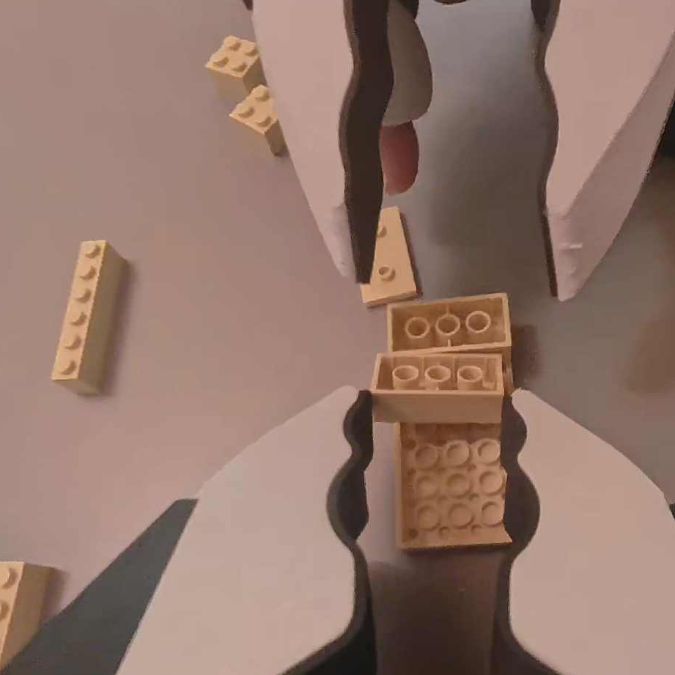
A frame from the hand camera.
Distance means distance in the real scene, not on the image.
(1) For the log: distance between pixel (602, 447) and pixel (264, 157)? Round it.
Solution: Approx. 0.16 m.
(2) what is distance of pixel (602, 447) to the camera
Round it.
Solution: Approx. 0.10 m.
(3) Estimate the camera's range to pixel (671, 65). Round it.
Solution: Approx. 0.10 m.
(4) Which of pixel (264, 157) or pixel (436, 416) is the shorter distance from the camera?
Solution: Pixel (436, 416).
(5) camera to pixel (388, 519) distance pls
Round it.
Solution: Approx. 0.15 m.
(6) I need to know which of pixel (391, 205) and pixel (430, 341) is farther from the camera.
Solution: Pixel (391, 205).
